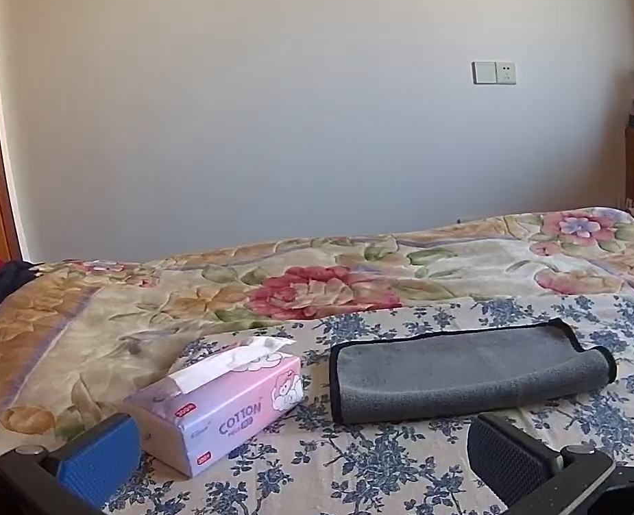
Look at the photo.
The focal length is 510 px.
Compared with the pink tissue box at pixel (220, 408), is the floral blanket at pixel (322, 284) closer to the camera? nope
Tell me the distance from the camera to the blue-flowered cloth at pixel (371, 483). 37.4 cm from the camera.
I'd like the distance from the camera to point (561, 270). Close to 86.6 cm.
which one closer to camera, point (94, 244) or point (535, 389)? Point (535, 389) sits closer.
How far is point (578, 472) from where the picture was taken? Looks like 8.2 cm.
